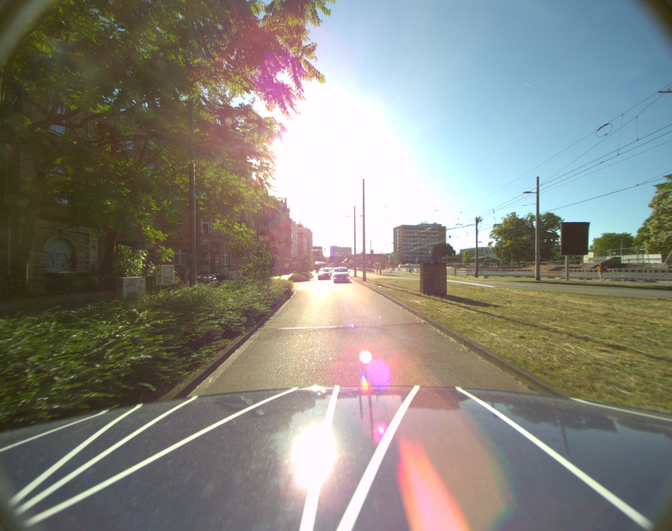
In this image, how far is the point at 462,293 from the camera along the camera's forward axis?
1512 cm

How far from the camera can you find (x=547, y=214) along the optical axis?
253 ft

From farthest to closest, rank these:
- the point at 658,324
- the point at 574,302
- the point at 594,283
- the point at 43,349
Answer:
1. the point at 594,283
2. the point at 574,302
3. the point at 658,324
4. the point at 43,349

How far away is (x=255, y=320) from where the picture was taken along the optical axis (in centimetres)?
614

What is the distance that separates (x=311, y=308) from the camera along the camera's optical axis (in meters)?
9.59

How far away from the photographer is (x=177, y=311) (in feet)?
14.9

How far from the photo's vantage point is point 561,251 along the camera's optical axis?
72.8ft

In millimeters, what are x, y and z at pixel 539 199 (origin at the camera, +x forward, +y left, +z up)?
(22280, -19136, 6458)

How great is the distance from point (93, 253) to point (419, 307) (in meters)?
19.6

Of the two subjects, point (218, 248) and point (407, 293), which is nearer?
point (407, 293)

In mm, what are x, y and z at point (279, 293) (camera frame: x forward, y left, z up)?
(9835, 2426, -1070)

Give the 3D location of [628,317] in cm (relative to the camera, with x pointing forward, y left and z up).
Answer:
(753, -929, -157)

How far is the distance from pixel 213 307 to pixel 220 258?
28.3 metres

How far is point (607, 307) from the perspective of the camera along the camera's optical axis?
30.8 ft

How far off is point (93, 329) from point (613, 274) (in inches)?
1349

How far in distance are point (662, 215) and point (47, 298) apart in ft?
216

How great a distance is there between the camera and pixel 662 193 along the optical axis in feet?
125

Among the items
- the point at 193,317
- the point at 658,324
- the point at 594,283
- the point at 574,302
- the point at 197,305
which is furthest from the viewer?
the point at 594,283

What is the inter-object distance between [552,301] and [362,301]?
8.96m

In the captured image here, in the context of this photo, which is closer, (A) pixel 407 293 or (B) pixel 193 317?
(B) pixel 193 317

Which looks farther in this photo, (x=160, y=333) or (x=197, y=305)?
(x=197, y=305)

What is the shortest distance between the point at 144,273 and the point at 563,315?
18.1 meters

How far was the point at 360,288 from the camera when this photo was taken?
59.1 feet
